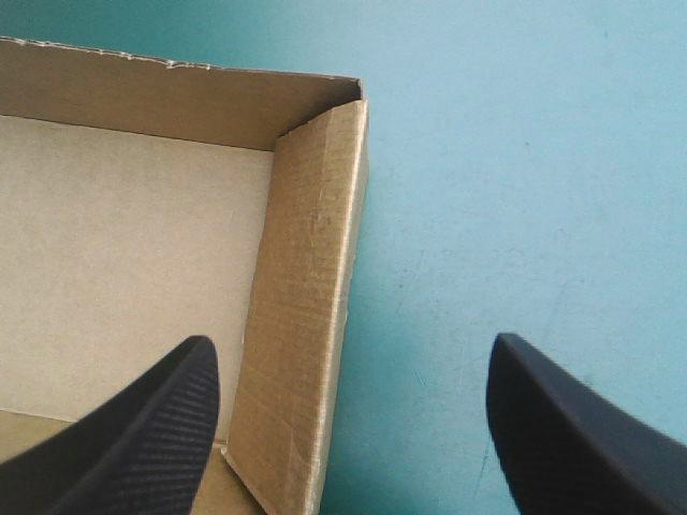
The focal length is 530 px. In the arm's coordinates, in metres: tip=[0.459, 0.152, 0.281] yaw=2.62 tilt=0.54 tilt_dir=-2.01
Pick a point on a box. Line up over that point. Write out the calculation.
Box: at (183, 197)
Going straight down, the gripper lands at: (359, 343)
Gap right in the picture ≈ -0.108 m
Gap up in the picture ≈ 0.086 m
Picture right, in the arm's axes = (cos(yaw), sin(yaw)) = (cos(2.62), sin(2.62)) = (-0.867, 0.498)
Picture up, in the arm's axes = (-sin(yaw), cos(yaw)) = (-0.498, -0.867)
Move = gap right × picture right + gap up × picture up = -0.108 × (-0.867, 0.498) + 0.086 × (-0.498, -0.867) = (0.051, -0.128) m
New position = tip + move = (0.459, 0.152) + (0.051, -0.128) = (0.510, 0.024) m
Length of the move = √(0.051² + (-0.128)²) = 0.138 m
Lined up to begin with (within 0.02 m)? 0.138 ≥ 0.02, so no
